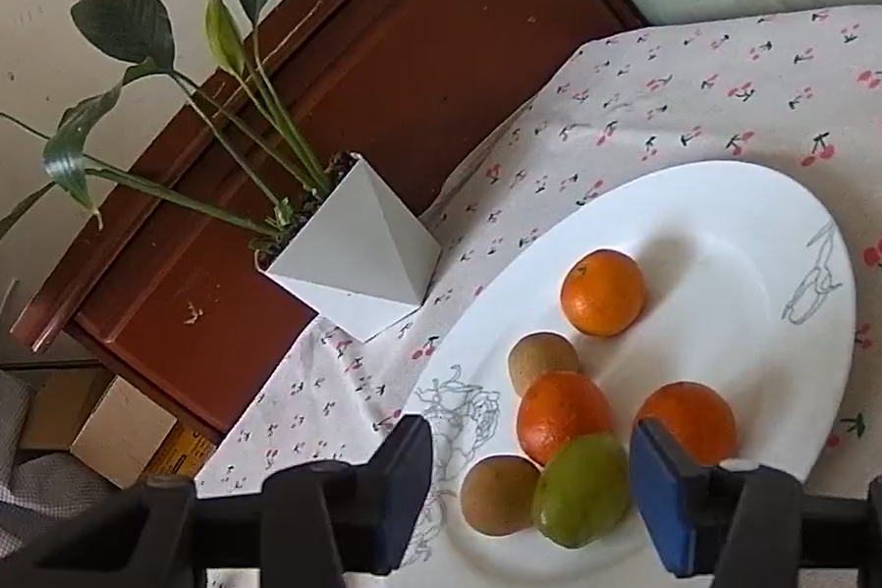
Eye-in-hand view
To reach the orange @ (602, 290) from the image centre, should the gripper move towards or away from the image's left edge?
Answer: away from
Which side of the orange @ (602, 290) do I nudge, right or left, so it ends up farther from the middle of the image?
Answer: left
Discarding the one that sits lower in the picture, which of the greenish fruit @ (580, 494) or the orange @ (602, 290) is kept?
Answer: the orange
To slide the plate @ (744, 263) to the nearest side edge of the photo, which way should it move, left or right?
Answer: right
